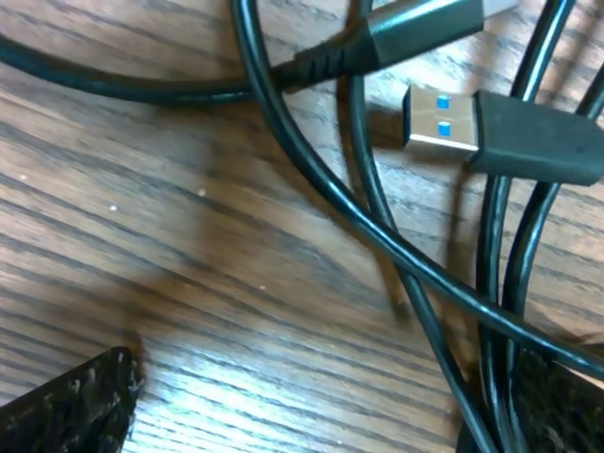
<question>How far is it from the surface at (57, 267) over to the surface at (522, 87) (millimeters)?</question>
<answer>113 mm</answer>
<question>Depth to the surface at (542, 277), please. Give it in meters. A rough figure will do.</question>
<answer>0.10 m</answer>
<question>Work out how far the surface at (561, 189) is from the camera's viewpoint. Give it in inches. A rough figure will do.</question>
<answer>4 in</answer>
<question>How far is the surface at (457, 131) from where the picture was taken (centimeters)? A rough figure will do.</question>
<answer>7 cm</answer>
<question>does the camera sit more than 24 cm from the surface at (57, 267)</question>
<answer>no</answer>
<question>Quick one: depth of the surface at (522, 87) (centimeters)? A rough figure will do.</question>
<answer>9 cm</answer>
